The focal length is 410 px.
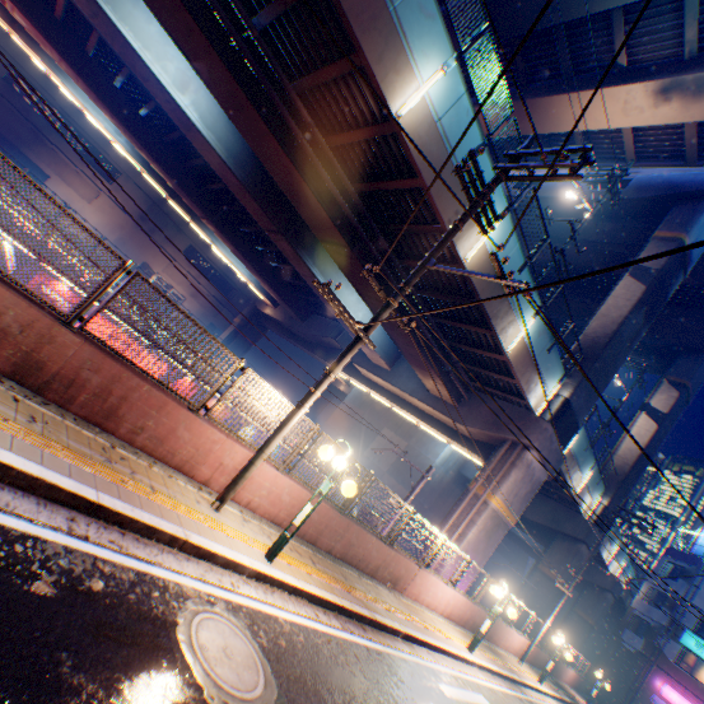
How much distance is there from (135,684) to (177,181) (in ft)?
90.7

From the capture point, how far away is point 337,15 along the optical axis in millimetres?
9179

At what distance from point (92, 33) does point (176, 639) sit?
2678cm

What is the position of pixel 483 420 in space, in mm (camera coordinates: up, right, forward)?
(-3410, 6460, 20744)

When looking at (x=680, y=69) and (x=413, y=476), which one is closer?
(x=680, y=69)

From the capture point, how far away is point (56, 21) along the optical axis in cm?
1975

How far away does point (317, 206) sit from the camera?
1385 centimetres

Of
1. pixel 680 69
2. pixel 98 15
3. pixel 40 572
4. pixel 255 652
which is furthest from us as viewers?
pixel 680 69

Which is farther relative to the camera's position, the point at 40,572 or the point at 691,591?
the point at 691,591

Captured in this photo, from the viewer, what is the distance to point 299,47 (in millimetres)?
10579

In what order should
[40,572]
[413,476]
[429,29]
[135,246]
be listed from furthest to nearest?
[135,246], [413,476], [429,29], [40,572]

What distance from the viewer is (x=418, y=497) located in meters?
32.5

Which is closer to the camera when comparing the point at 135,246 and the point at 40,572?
the point at 40,572

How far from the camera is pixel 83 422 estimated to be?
5978mm

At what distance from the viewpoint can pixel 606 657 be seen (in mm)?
39367

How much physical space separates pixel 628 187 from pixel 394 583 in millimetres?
25784

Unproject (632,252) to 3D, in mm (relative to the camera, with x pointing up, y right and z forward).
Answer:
(6482, 18117, 27321)

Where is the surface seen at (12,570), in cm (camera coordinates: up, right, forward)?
(-180, -280, 325)

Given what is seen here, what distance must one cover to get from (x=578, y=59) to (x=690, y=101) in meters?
5.88

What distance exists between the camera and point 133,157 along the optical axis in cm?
2794

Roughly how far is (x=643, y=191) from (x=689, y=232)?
3.78 m

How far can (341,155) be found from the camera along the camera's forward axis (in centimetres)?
1345

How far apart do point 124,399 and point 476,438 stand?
61.9 ft
